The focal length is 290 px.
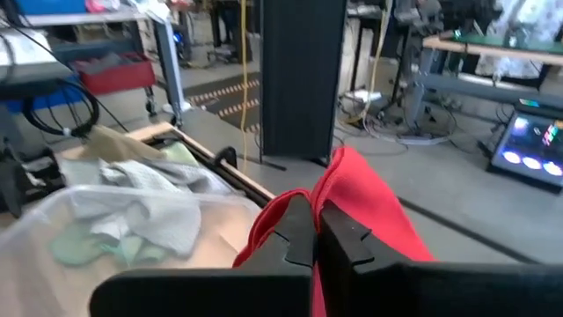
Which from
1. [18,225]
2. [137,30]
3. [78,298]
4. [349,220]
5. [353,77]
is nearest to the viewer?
[349,220]

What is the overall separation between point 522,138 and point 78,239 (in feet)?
8.475

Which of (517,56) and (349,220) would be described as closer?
(349,220)

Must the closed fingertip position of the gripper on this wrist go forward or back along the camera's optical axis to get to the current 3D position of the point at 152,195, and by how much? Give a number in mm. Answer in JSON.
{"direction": "forward", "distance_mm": 350}

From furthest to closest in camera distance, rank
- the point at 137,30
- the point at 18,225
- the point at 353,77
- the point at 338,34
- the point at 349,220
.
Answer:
the point at 353,77
the point at 137,30
the point at 338,34
the point at 18,225
the point at 349,220

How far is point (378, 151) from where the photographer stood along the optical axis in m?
2.503

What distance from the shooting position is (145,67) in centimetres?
264.0

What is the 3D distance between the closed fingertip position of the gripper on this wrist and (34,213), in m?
0.361

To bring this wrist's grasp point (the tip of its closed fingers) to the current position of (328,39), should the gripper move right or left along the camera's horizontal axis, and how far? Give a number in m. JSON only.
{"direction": "right", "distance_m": 0.271}

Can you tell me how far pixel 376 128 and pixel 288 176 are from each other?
1.254m

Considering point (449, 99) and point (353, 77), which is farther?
point (353, 77)

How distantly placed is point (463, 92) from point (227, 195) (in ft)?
8.063

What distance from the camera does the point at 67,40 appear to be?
278.0 centimetres

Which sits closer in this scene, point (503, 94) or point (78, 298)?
point (78, 298)

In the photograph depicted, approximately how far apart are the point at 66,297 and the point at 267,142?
191.1 cm

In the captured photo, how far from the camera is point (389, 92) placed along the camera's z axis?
3.486 meters

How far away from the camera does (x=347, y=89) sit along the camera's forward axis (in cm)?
356.3

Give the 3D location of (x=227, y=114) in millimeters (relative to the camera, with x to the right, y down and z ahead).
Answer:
(-630, -514, 3140)

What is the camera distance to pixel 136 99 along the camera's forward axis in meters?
3.414

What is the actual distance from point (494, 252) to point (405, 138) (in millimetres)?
1369

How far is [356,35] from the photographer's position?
328.8 cm

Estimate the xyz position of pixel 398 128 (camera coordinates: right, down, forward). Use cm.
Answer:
(116.6, -34.2, 290.5)

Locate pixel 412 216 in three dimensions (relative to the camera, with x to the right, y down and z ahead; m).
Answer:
(0.810, 0.347, 1.792)

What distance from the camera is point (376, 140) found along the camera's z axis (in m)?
2.682

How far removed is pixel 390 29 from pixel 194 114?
88.98 inches

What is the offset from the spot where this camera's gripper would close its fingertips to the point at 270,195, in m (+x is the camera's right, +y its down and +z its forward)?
(-0.038, 0.050, 0.457)

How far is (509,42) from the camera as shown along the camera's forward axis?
216.9 cm
